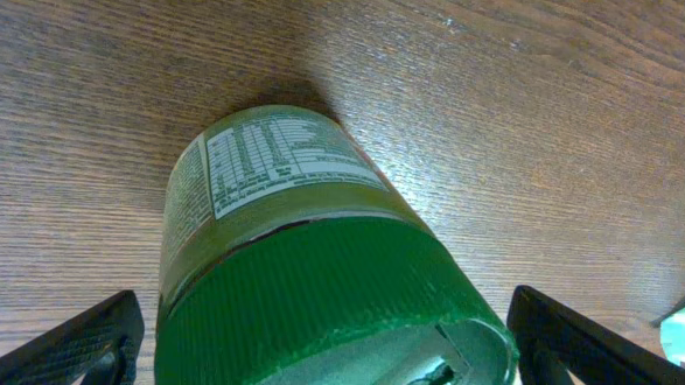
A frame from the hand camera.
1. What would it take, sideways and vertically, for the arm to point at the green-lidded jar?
I'd say 0.0 cm to the left and 3.0 cm up.
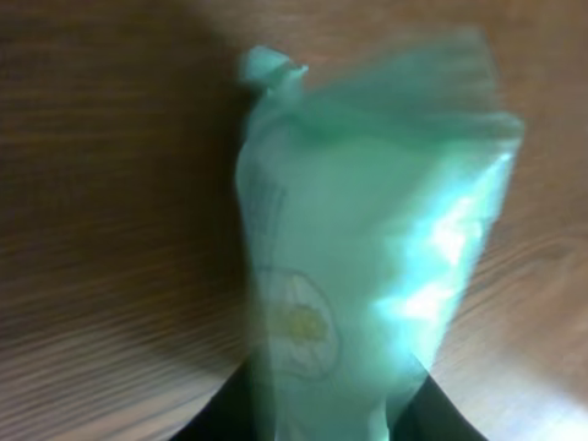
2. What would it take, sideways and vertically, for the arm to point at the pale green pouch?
I'd say 0.1 cm to the right and 4.9 cm up.
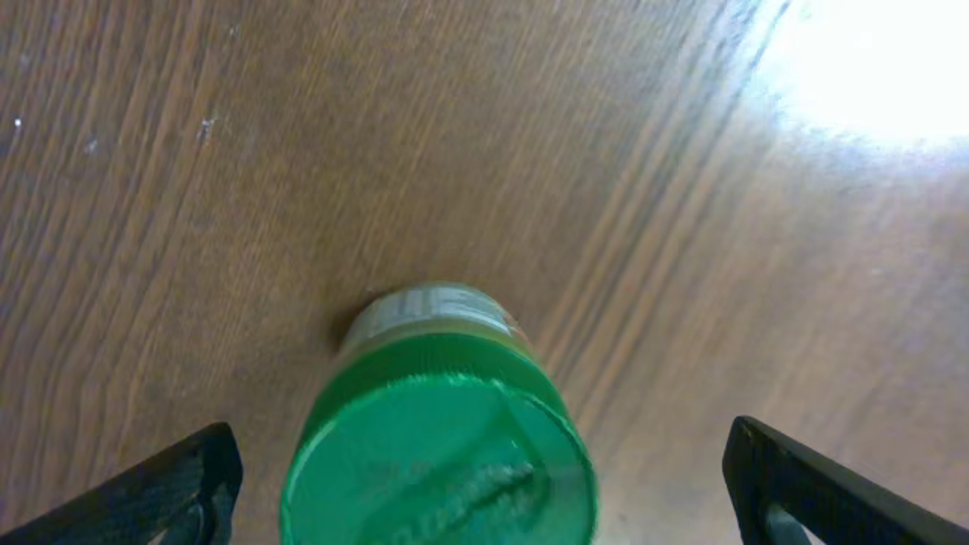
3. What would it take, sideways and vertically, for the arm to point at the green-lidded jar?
I'd say 0.8 cm to the left and 0.4 cm down.
